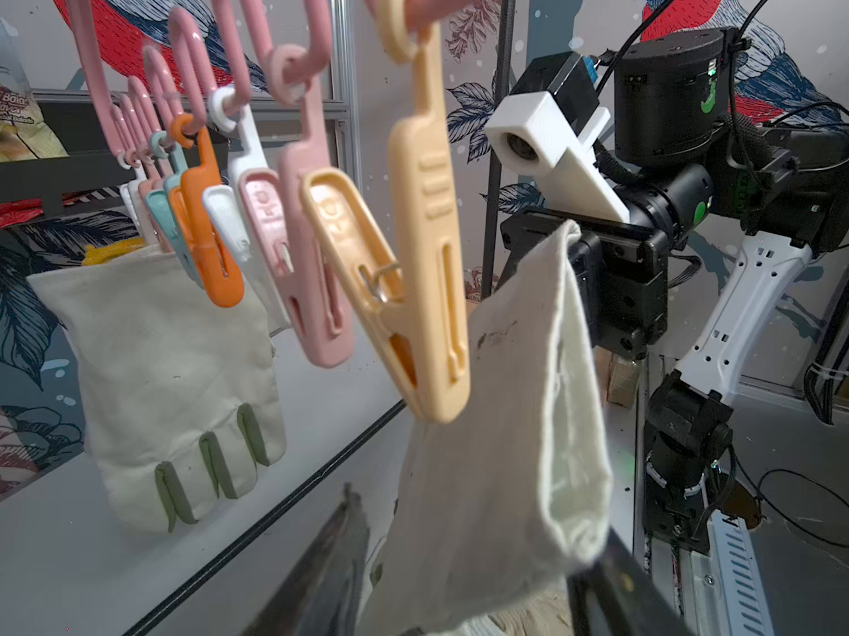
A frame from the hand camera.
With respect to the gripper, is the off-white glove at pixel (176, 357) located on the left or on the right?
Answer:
left
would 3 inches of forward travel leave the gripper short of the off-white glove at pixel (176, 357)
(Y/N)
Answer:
Y
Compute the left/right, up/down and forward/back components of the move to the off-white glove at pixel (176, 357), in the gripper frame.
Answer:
left 8.6 inches, then down 3.6 inches, then forward 7.0 inches
